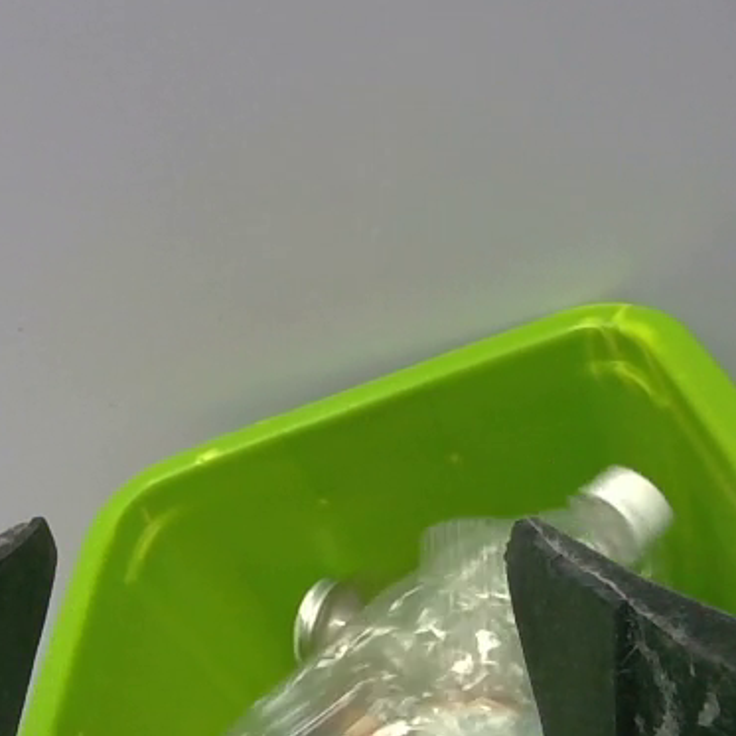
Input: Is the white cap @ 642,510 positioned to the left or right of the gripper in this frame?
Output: right
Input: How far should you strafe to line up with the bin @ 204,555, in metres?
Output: 0.051 metres to the left
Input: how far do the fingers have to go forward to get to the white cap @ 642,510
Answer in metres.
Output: 0.104 metres
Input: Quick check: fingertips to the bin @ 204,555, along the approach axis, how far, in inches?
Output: 5.8 inches
